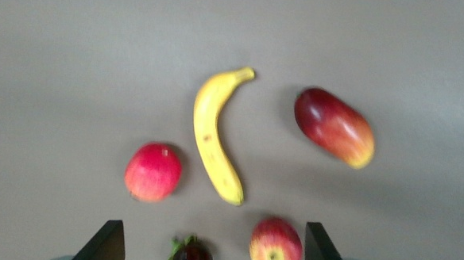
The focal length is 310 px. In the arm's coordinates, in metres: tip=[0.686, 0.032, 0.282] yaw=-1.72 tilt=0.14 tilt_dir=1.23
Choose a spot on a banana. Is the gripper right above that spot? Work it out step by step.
Banana: at (219, 86)
Where the gripper would land: (254, 152)
Error right in the picture: about -0.041 m
Error up in the picture: about 0.094 m
Picture right, in the arm's axes = (cos(yaw), sin(yaw)) = (cos(-1.72), sin(-1.72)) = (-0.149, -0.989)
Picture up, in the arm's axes = (-sin(yaw), cos(yaw)) = (0.989, -0.149)
Move = error right * picture right + error up * picture up = -0.041 * (-0.149, -0.989) + 0.094 * (0.989, -0.149) = (0.099, 0.027) m
Target = tip + move = (0.686, 0.032) + (0.099, 0.027) = (0.785, 0.059) m
Length of the move = sqrt(0.099^2 + 0.027^2) = 0.103 m
Lined up (within 0.02 m)? 0.103 >= 0.02, so no
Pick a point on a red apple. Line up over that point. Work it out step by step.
Red apple: at (154, 169)
Where the gripper would land: (254, 152)
Error right in the picture: about -0.126 m
Error up in the picture: about -0.013 m
Picture right, in the arm's axes = (cos(yaw), sin(yaw)) = (cos(-1.72), sin(-1.72)) = (-0.149, -0.989)
Picture up, in the arm's axes = (-sin(yaw), cos(yaw)) = (0.989, -0.149)
Move = error right * picture right + error up * picture up = -0.126 * (-0.149, -0.989) + (-0.013) * (0.989, -0.149) = (0.006, 0.127) m
Target = tip + move = (0.686, 0.032) + (0.006, 0.127) = (0.692, 0.159) m
Length of the move = sqrt(0.006^2 + 0.127^2) = 0.127 m
Already lined up (within 0.02 m)? 0.127 >= 0.02, so no
